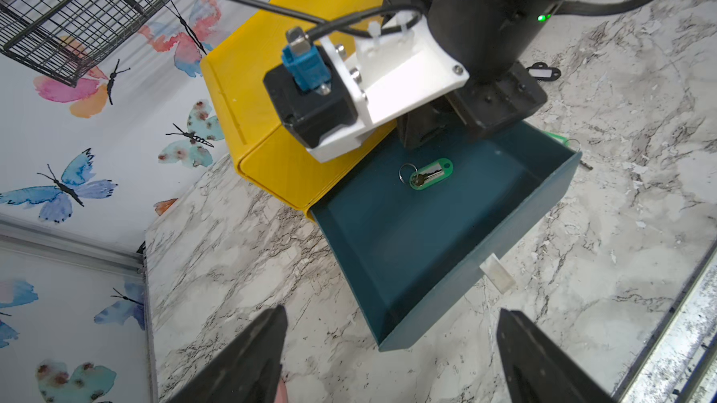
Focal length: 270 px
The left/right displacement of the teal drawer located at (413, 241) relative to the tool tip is 0.024 m to the right.
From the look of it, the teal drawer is 0.264 m from the camera.
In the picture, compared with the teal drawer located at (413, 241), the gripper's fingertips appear lower.
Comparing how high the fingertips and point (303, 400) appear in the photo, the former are higher.
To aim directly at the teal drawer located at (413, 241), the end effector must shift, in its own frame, down.
